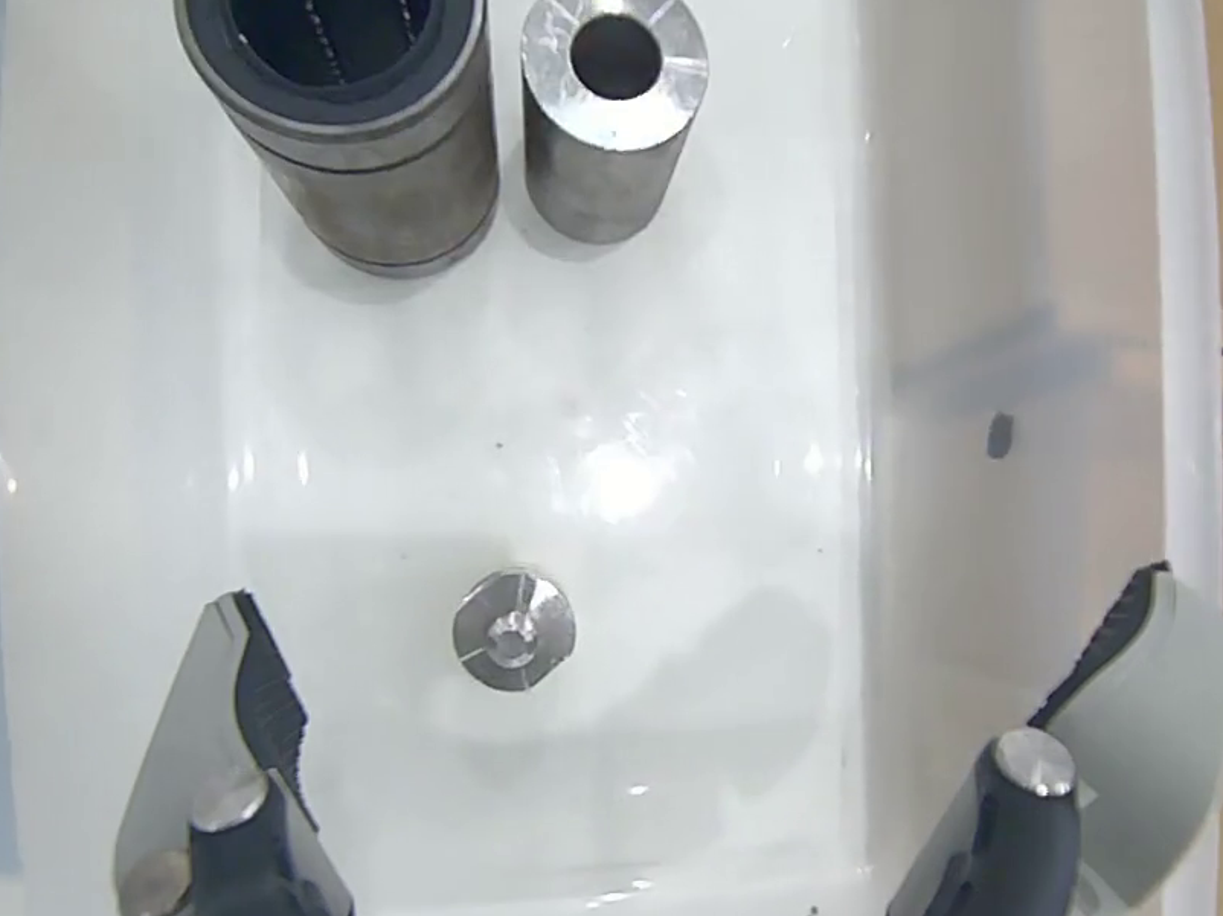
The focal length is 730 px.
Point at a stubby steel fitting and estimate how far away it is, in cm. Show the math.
Position in the image: (610, 48)
Opposite edges: (523, 105), (700, 105)
Apparent size = 700 - 523 = 177 px
True size ≈ 3.6 cm
Distance = focal length * true size / apparent size = 730 * 3.6 / 177 = 14.8 cm
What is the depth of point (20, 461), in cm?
17.1
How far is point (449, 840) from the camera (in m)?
0.195
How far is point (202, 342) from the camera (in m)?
0.181
